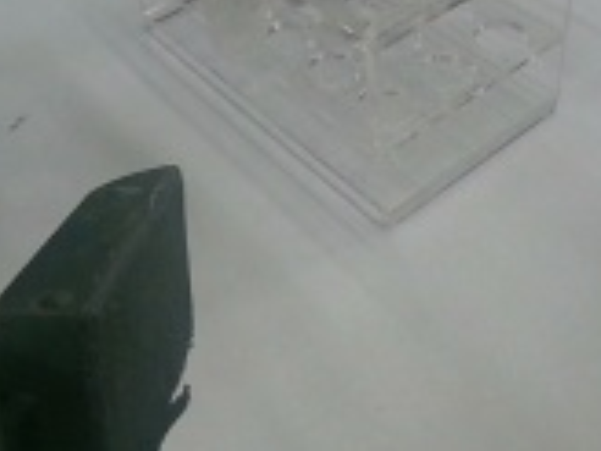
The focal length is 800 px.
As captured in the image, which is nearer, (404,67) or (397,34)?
(397,34)

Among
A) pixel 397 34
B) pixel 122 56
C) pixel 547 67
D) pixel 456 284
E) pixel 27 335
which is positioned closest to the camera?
pixel 27 335

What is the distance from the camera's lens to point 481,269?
23.6cm

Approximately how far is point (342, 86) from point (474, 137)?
5.0 centimetres

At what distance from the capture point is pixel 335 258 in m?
0.246

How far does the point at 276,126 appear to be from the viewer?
287 millimetres

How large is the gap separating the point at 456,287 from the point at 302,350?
0.160ft

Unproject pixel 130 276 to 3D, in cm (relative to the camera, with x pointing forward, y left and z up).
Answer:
(8.2, 1.7, -0.5)

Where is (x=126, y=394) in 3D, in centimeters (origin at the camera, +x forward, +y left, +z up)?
(8.0, 1.7, -1.7)

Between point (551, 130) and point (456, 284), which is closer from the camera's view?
point (456, 284)

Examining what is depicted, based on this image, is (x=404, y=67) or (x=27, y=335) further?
(x=404, y=67)

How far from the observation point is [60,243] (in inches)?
3.35

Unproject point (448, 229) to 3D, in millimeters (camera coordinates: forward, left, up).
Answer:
(248, -47, -1)

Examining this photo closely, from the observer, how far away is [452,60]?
0.825ft

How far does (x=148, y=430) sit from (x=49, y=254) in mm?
21

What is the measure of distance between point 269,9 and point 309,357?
0.104m

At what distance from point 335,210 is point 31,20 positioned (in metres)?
0.178

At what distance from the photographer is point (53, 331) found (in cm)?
7.3

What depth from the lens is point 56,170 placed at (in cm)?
28.9

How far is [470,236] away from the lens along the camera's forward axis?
244 mm

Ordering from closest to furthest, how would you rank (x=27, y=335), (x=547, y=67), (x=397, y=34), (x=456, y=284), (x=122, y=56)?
1. (x=27, y=335)
2. (x=397, y=34)
3. (x=456, y=284)
4. (x=547, y=67)
5. (x=122, y=56)

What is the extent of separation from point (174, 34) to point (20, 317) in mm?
273

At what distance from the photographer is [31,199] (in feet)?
0.920
